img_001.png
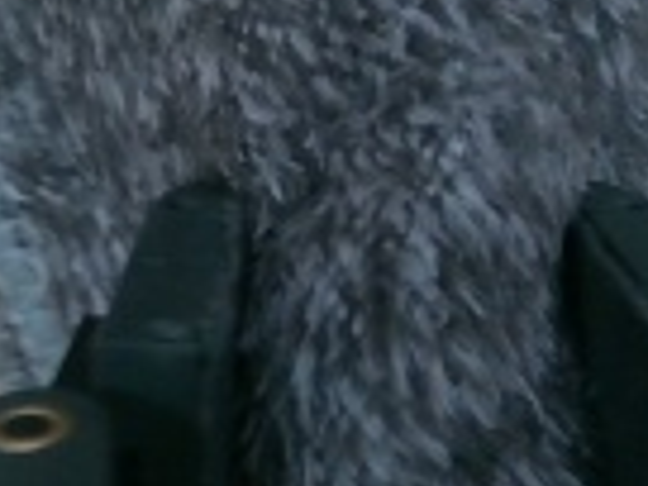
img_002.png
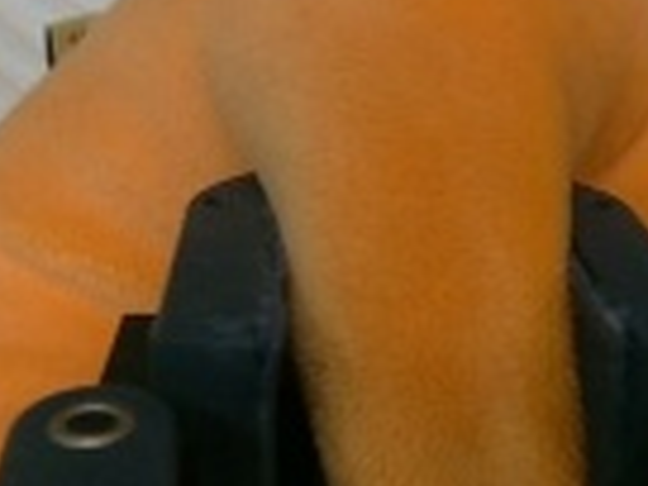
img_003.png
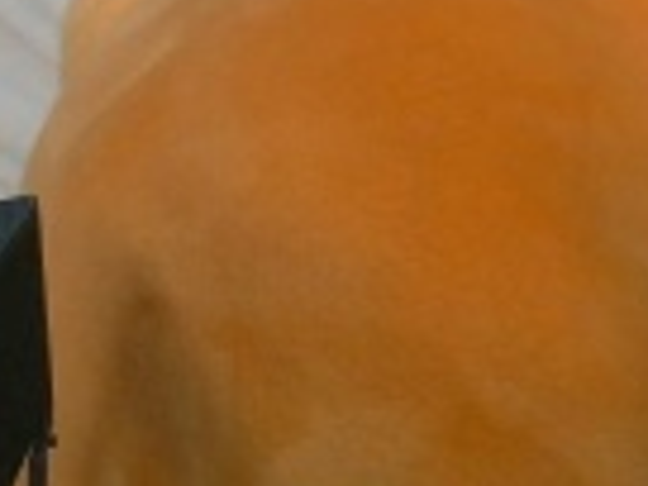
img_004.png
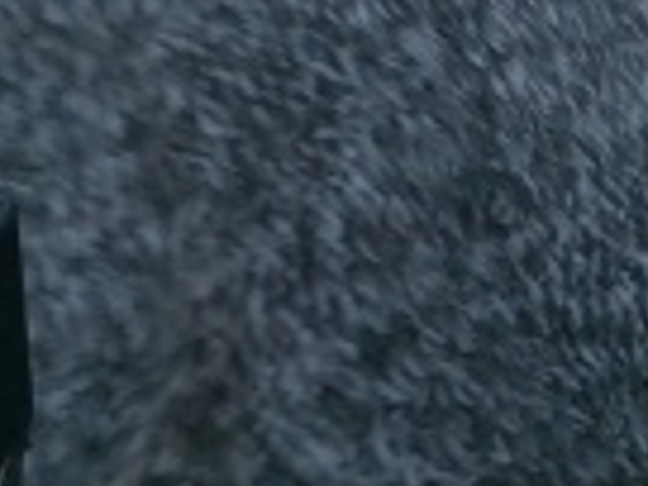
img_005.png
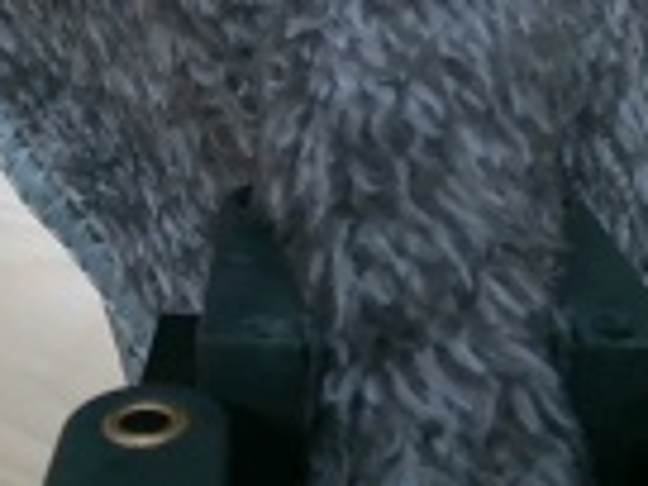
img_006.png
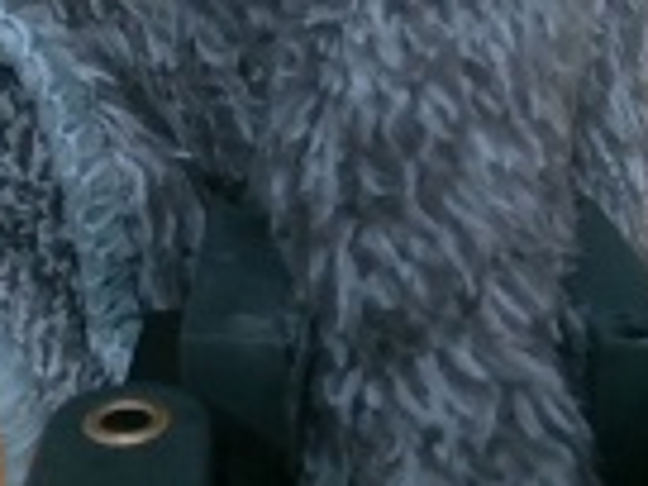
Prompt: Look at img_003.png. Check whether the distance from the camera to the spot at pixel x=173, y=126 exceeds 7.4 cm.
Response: Yes

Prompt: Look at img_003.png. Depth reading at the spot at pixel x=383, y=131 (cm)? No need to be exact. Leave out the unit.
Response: 10

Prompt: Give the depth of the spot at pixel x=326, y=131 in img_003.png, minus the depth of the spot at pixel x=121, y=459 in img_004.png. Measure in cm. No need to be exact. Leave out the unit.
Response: -3

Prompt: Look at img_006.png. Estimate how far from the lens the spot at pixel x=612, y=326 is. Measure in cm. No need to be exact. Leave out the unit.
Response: 8

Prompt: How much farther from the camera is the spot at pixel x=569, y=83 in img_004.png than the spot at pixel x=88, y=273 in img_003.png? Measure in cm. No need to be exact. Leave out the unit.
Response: 5

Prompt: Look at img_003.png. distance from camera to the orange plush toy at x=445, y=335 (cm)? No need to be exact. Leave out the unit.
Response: 9

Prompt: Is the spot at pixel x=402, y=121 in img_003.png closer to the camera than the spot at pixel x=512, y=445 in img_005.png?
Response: No

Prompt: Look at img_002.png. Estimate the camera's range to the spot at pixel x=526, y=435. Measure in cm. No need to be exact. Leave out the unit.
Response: 8

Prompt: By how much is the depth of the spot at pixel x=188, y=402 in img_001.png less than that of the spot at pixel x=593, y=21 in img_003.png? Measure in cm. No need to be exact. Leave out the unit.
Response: 4

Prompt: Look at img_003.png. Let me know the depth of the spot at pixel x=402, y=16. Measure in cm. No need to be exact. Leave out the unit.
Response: 12

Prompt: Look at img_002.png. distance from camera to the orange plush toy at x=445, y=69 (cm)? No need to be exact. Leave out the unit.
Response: 9

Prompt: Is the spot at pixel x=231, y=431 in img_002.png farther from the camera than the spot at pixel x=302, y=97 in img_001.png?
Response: No

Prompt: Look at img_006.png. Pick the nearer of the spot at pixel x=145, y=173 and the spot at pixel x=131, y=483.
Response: spot at pixel x=131, y=483

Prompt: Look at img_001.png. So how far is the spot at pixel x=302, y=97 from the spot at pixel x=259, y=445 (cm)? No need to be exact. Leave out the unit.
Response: 3

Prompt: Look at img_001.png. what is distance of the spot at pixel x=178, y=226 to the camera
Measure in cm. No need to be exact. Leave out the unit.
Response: 9

